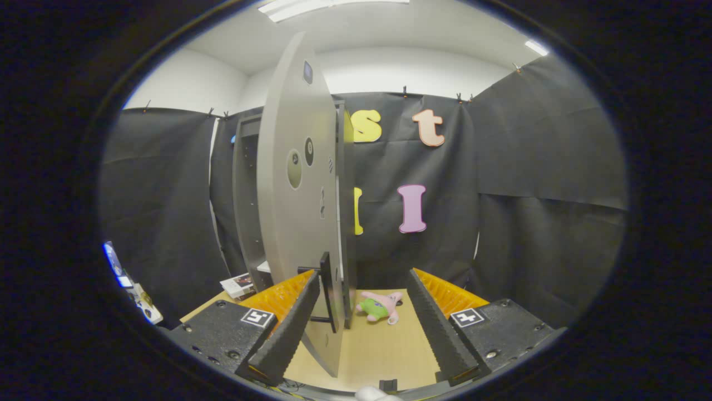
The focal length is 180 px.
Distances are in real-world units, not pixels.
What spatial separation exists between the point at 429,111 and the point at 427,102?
0.081 metres

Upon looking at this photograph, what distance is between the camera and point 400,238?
1055mm

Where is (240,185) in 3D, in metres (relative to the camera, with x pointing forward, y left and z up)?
(0.526, 0.420, 0.087)

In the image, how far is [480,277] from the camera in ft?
3.136

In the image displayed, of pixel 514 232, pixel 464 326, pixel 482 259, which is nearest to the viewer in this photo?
pixel 464 326

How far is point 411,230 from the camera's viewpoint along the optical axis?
104.3 centimetres

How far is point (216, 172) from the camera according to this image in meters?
0.996

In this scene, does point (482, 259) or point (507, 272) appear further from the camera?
point (482, 259)

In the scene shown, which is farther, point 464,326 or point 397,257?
point 397,257

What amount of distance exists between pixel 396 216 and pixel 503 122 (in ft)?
3.021

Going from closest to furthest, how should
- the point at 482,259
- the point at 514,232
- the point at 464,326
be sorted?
1. the point at 464,326
2. the point at 514,232
3. the point at 482,259

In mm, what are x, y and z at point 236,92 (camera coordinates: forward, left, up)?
(1114, 1271, 1327)

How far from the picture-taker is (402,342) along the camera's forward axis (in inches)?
19.14

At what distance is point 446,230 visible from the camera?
1043 mm

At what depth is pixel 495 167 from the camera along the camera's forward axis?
0.818 meters

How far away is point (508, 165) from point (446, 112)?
1.857 feet

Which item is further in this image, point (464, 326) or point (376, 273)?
point (376, 273)

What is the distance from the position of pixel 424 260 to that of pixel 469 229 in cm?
37.6

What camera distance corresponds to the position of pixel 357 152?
1.009m

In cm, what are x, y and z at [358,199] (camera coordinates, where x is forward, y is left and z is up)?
(103.7, 2.1, 5.2)

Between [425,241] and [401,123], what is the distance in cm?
84.8

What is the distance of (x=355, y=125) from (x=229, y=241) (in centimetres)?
123.0

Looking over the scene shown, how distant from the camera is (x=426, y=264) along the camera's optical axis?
107.9 centimetres
